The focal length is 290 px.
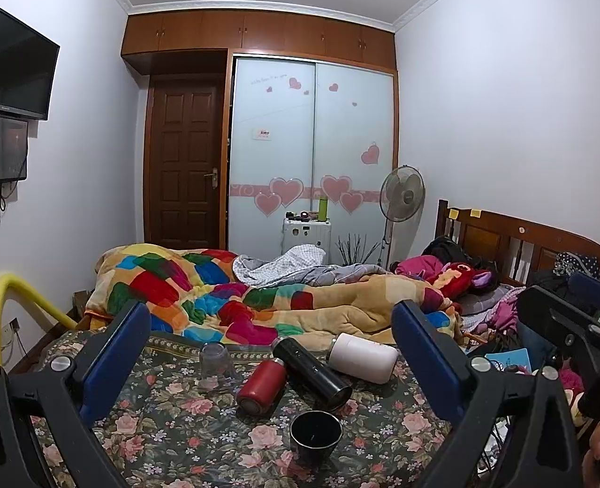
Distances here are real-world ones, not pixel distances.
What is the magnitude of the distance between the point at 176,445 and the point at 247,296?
0.73 metres

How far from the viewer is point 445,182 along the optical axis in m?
1.80

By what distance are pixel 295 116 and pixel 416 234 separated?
1.39m

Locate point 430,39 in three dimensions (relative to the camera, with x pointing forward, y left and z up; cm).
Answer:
(165.2, -107.0, 153.1)

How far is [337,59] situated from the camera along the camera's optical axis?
7.035ft

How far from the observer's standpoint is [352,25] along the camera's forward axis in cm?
209.0

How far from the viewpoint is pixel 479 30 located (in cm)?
113.9

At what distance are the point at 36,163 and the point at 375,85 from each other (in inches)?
105.09

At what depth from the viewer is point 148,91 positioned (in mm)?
2431

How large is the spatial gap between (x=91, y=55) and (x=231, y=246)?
193.0 cm

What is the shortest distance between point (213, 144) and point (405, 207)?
1.93 m

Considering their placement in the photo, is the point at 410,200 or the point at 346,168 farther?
the point at 346,168

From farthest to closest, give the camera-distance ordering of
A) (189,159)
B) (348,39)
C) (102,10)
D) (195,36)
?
(189,159) > (348,39) > (195,36) > (102,10)

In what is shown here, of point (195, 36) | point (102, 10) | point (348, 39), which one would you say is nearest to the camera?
point (102, 10)

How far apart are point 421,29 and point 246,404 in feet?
8.62

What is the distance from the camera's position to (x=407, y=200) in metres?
2.02

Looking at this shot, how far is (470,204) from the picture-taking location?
1556 millimetres

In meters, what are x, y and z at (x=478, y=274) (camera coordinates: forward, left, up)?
(1.167, -0.840, -0.157)

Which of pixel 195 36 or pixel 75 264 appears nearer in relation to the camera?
pixel 75 264

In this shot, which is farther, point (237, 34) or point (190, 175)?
point (190, 175)

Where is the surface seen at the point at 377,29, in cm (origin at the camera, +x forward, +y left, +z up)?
(214.2, -81.3, 201.5)

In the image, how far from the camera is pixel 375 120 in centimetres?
236.5

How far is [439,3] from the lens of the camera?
1.40 metres
